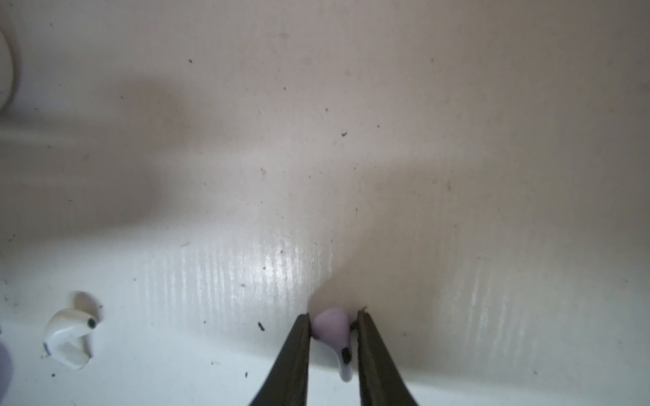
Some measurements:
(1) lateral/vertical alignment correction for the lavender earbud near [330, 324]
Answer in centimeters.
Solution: Aligning the claw with the lavender earbud near [330, 324] in the end effector's frame takes 0.0 cm to the right and 0.1 cm up.
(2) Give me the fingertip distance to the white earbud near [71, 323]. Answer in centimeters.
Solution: The distance separating the white earbud near [71, 323] from the fingertips is 11.8 cm.
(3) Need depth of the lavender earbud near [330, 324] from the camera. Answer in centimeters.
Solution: Measured from the camera, the lavender earbud near [330, 324] is 9.4 cm away.
